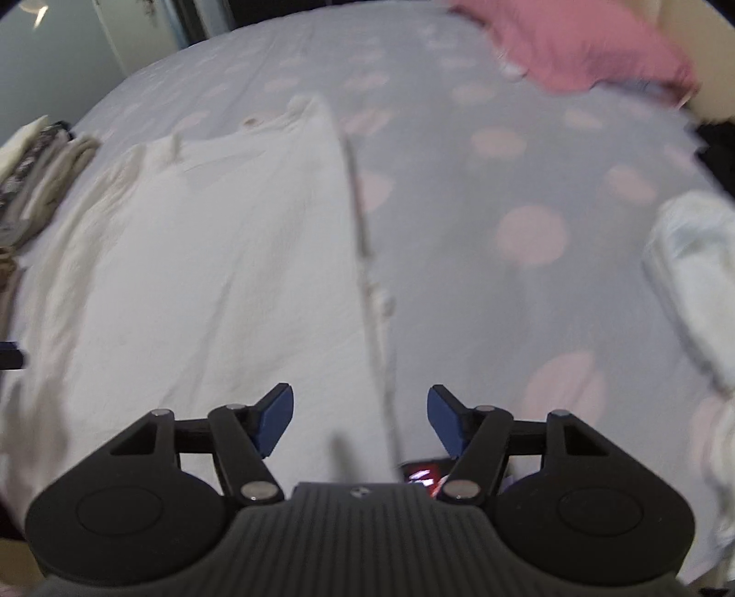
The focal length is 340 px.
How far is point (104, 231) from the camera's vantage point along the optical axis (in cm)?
34.4

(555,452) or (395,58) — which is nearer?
(555,452)

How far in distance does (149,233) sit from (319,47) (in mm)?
584

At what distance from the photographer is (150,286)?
28.3 centimetres

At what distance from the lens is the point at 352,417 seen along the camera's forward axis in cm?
19.7

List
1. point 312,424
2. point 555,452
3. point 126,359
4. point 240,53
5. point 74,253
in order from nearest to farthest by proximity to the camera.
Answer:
point 555,452 → point 312,424 → point 126,359 → point 74,253 → point 240,53

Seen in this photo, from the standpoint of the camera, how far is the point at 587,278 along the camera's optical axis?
22.2cm

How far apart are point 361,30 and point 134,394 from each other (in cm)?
89.2

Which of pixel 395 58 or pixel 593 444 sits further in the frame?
pixel 395 58

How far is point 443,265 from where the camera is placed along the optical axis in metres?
0.245

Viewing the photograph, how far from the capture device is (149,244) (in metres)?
0.314

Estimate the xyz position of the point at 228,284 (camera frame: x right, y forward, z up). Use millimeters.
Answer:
(-113, 267, 21)

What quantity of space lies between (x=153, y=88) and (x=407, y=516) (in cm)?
116.3

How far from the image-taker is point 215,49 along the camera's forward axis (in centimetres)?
83.1

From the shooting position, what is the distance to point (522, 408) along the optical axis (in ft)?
0.604

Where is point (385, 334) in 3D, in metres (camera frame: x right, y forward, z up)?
(0.013, 0.222, -0.016)

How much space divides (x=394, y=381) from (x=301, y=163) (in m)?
0.256

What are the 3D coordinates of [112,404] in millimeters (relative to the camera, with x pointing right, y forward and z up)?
(-215, 225, -81)

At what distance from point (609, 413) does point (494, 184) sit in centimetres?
21.8

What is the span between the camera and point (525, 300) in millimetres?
220

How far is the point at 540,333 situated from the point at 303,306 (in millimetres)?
165

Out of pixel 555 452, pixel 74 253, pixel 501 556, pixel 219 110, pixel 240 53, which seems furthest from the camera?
pixel 240 53

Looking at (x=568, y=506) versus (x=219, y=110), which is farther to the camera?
(x=219, y=110)
